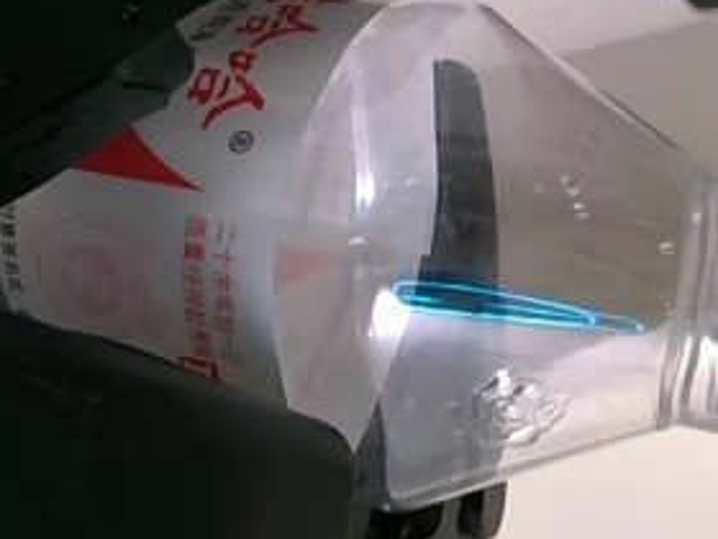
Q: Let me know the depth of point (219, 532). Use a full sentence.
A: Looking through the camera, point (219, 532) is about 7.9 cm away.
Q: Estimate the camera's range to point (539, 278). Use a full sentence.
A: Point (539, 278) appears at a camera distance of 10.6 cm.
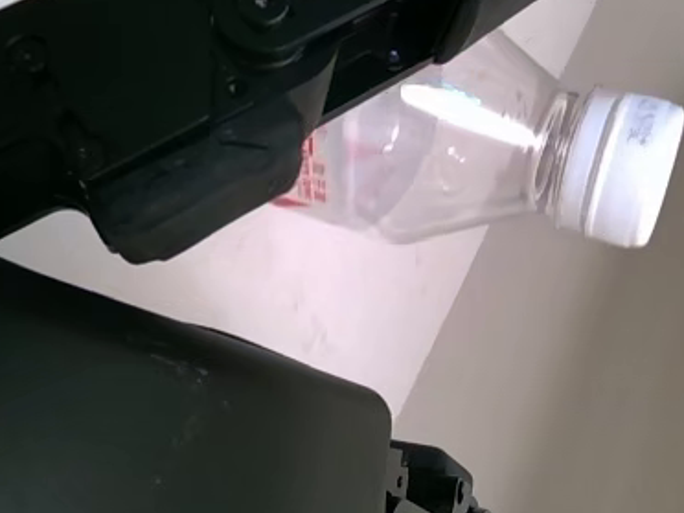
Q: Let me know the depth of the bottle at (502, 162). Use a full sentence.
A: Looking through the camera, the bottle at (502, 162) is about 15.3 cm away.
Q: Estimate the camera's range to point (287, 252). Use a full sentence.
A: Point (287, 252) appears at a camera distance of 38.7 cm.
